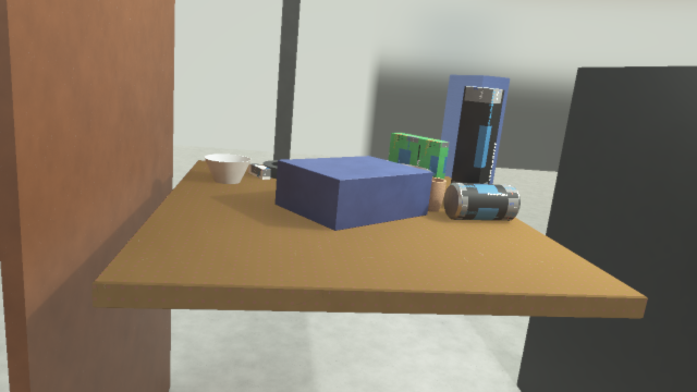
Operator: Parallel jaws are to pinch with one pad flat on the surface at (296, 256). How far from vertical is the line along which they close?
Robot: 0°
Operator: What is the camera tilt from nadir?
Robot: 77°
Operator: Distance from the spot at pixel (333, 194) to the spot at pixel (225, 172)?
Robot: 31.8 cm
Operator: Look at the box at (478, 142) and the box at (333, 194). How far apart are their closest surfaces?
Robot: 8.3 cm
